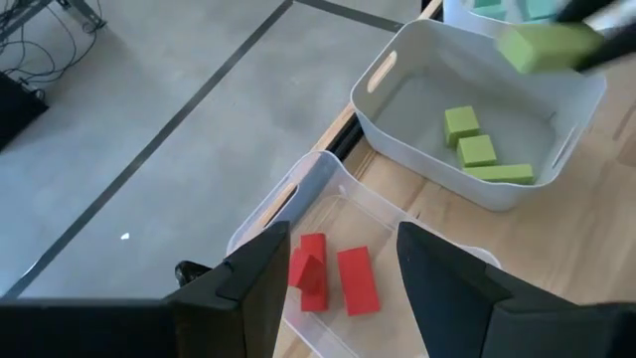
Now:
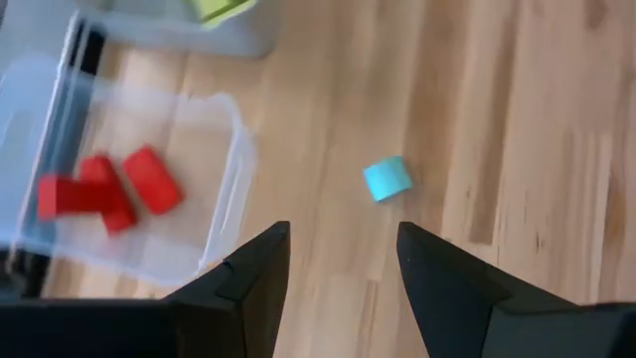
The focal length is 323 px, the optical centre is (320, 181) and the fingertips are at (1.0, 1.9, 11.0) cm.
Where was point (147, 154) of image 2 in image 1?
[366, 257]
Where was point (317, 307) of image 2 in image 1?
out of view
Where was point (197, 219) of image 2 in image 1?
[382, 335]
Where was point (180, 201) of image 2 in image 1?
[375, 311]
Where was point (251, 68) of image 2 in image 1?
[485, 216]
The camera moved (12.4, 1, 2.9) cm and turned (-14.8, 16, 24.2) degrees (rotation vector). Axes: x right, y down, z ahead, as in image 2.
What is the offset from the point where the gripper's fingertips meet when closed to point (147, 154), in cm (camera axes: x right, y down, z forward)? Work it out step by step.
In image 1: (366, 257)
Lens distortion: small
With the camera's turn undone = (366, 257) rotated by (14.8, -16, -24.2) degrees = (286, 168)
Disparity in x = 286 - 147 = 139 px
Pixels from centre = 286 - 320 = -34 px
Depth = (focal length * move right - pixels from centre * move ahead) / disparity = (323 * 12.4 - (-34) * 2.9) / 139 = (4005.2 - (-98.6)) / 139 = 4103.8 / 139 = 29.5 cm
Right of the camera = (x - centre x) * depth / focal length = (147 - 320) * 29.5 / 323 = -15.8 cm
Down from the camera = (y - centre y) * depth / focal length = (154 - 181) * 29.5 / 323 = -2.5 cm
Offset = (right, down, depth) - fingertips = (-15.8, -2.5, 29.5) - (1.0, 1.9, 11.0) = (-16.8, -4.4, 18.5) cm
Is that point where the fingertips would close? no
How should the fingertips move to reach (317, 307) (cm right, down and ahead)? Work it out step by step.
In image 1: out of view, so can't triangulate
Depth by eye: about 28.6 cm
Right of the camera = (x - centre x) * depth / focal length = (317 - 320) * 28.6 / 323 = -0.3 cm
Down from the camera = (y - centre y) * depth / focal length = (307 - 181) * 28.6 / 323 = 11.2 cm
Offset = (right, down, depth) - fingertips = (-0.3, 11.2, 28.6) - (1.0, 1.9, 11.0) = (-1.3, 9.3, 17.6) cm
Is that point where the fingertips would close? no
